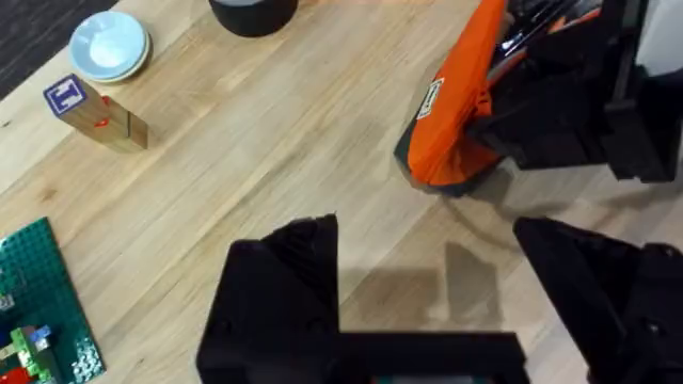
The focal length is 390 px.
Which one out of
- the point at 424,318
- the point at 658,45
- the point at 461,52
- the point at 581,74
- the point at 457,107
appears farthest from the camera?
the point at 424,318

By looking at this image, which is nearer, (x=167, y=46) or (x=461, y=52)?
(x=461, y=52)

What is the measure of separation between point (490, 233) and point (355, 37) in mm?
239

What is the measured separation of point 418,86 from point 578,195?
181mm

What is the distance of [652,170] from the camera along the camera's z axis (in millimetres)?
205

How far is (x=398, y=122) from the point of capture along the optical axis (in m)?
0.383

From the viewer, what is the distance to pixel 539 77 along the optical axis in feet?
0.854

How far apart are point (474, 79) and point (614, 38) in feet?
0.317

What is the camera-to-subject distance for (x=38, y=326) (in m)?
0.342

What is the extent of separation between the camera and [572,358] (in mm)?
325

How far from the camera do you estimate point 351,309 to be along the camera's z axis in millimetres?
343

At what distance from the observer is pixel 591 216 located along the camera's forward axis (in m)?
0.351

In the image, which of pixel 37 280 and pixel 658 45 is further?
pixel 37 280

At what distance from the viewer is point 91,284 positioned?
362 millimetres

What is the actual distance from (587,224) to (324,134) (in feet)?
0.836

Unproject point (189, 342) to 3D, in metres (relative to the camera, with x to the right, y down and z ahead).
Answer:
(-0.132, 0.131, 0.345)

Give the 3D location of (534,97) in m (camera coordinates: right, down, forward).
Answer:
(0.117, -0.059, 0.232)
